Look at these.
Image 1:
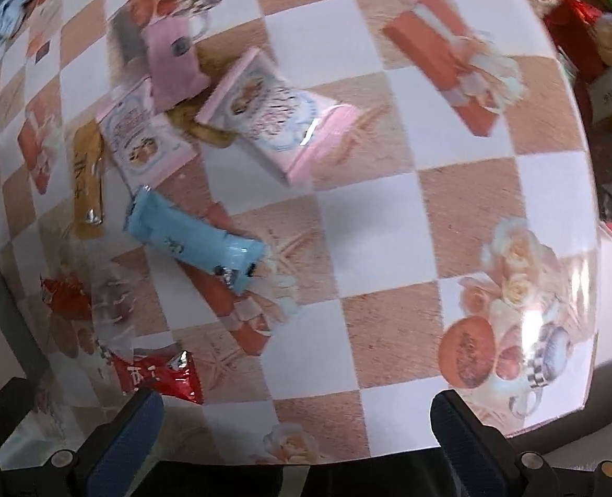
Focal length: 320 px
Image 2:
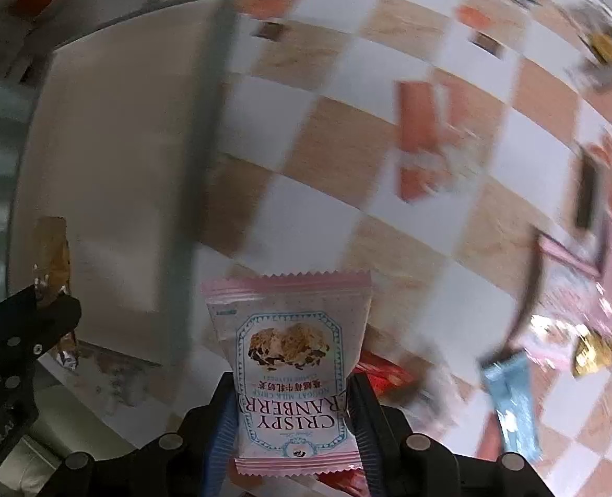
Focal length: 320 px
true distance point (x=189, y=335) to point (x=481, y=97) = 30.1cm
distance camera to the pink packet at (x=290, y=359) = 10.9cm
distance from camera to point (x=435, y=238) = 20.8cm
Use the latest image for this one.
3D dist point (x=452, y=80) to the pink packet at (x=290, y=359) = 24.1cm
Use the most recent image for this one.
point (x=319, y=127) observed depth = 22.9cm
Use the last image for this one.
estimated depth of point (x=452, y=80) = 21.5cm
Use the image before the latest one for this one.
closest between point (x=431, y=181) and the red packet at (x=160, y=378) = point (x=431, y=181)
